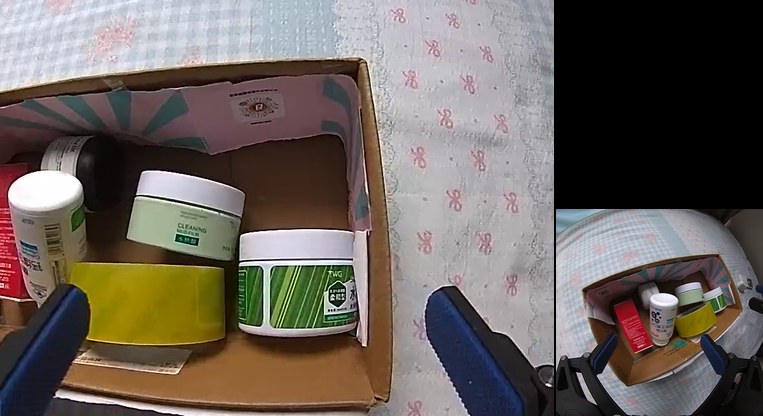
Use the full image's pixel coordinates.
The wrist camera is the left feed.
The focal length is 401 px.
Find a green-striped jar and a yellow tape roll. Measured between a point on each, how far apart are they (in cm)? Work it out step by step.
Green-striped jar: pixel (297, 282), depth ≈ 19.8 cm
Yellow tape roll: pixel (150, 301), depth ≈ 18.9 cm
Gap in the image plane ≈ 7.4 cm
Depth gap = 19.8 − 18.9 = 0.9 cm
Distance = √(gap in the image plane² + depth gap²) = √(7.4² + 0.9²) = 7.5 cm
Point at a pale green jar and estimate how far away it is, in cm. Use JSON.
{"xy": [187, 214], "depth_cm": 21.9}
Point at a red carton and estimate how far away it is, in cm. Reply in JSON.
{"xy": [2, 246], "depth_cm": 25.5}
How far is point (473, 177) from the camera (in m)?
0.262
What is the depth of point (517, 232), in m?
0.247
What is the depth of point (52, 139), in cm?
28.1
